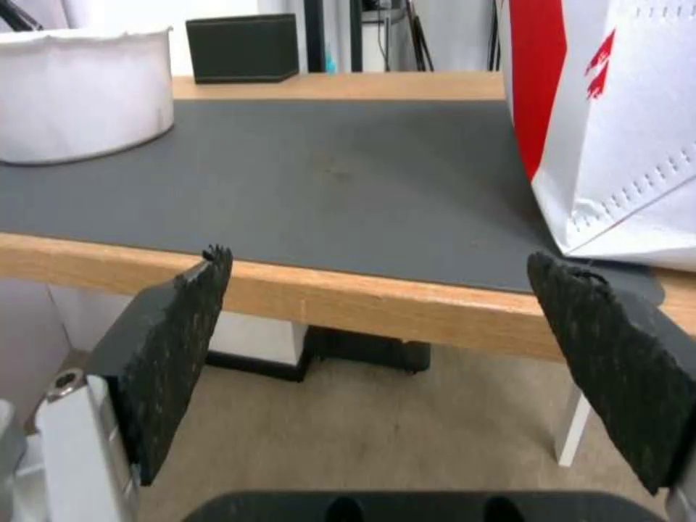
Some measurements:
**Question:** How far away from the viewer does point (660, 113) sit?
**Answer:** Point (660, 113) sits about 174 millimeters away.

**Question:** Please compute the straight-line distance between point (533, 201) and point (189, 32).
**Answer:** Close to 732 millimeters.

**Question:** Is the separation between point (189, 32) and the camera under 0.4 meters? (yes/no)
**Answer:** No.

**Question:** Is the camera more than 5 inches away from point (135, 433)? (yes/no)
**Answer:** No.

